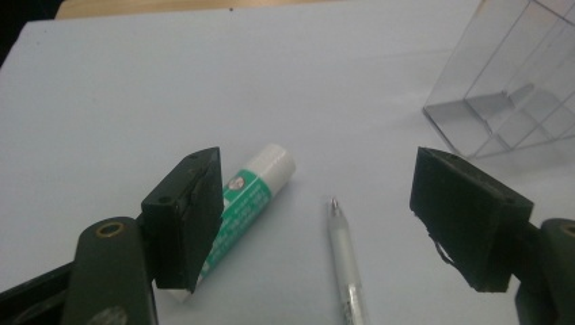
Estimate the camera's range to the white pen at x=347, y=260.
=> It's 16.1 cm away.
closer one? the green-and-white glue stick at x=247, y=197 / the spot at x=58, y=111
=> The green-and-white glue stick at x=247, y=197, I think.
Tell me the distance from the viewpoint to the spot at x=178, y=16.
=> That's 31.4 cm.
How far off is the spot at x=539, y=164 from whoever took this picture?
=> The spot at x=539, y=164 sits about 21.4 cm away.
